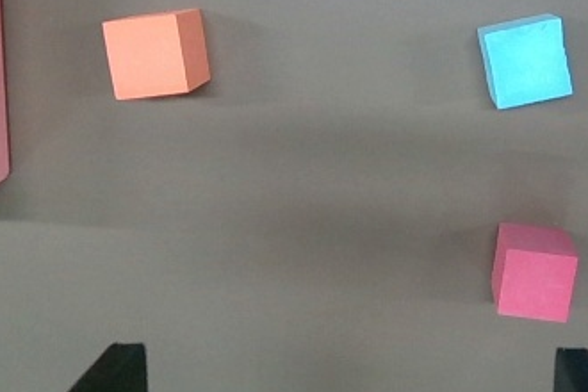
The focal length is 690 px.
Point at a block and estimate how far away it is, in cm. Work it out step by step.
Pixel: (524, 50)
Edges: (484, 69), (565, 54)
Size in pixels = √((565 - 484)² + (69 - 54)²) = 82 px
Real size ≈ 6.2 cm
Distance = focal length · real size / size in pixels = 690 · 6.2 / 82 = 52.2 cm
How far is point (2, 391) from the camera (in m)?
0.671
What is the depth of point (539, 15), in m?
0.577
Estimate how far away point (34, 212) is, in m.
0.631
